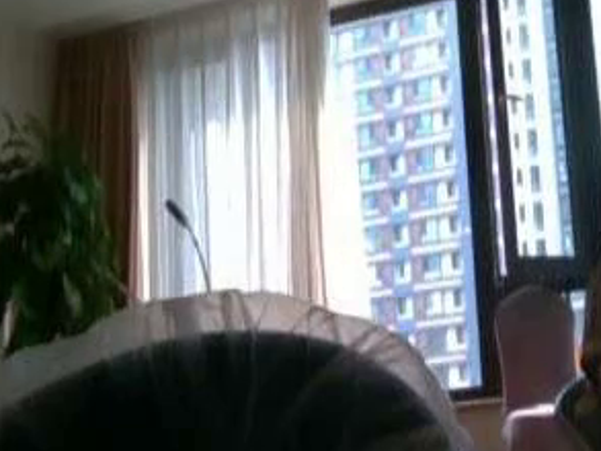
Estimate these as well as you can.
Point (1,17) is at a depth of 12.8 feet.
Going straight from point (540,195) to point (597,76) covers 1.9 feet.
In this image, the depth of point (13,138) is roughly 12.7 feet.
The estimated distance from point (39,56) to point (257,167) is 4.4 feet.
From where the picture was taken, point (540,195) is about 11.0 feet away.
The distance between the lens and point (597,76) is 11.1 feet.
